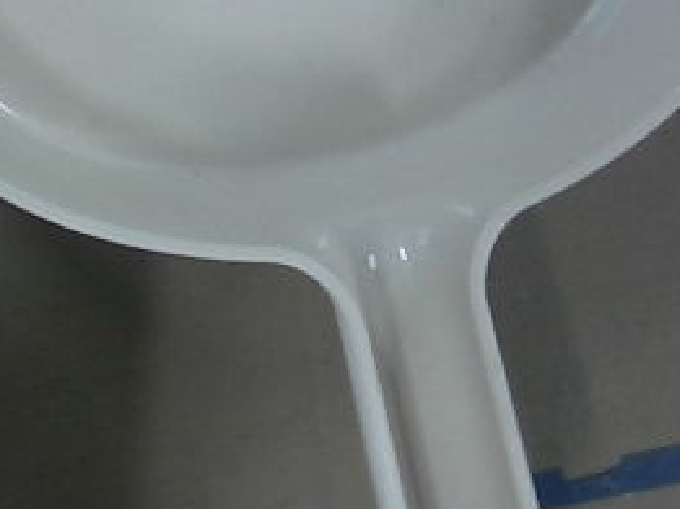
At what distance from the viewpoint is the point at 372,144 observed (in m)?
0.306

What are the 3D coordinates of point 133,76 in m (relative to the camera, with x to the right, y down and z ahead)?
(-0.051, -0.044, 0.292)

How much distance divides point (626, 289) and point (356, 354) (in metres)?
0.112

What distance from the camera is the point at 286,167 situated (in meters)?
0.297

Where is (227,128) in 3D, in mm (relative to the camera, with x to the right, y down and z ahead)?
(-28, -31, 298)

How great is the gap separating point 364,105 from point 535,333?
0.245 feet

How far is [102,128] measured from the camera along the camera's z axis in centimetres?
29.1

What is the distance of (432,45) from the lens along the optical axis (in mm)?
305

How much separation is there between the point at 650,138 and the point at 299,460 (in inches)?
4.85

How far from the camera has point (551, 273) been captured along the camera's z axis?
31.9 cm

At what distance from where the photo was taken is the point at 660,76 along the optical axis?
264 mm

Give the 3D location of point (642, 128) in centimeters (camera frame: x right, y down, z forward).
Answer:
(6.1, -2.6, 25.1)

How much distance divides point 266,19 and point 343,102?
2.9 cm

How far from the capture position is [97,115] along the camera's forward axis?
290 mm

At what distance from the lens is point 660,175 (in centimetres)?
32.2

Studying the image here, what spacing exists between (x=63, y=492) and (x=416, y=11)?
0.493 ft

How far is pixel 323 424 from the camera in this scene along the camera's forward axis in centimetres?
31.2

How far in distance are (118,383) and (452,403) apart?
10.0 centimetres
